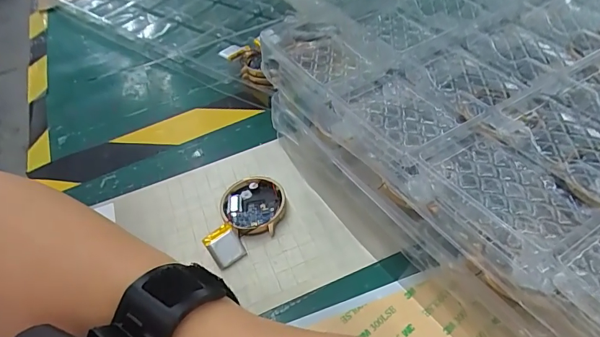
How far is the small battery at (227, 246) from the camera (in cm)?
24.7
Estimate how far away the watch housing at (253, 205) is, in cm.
27.1
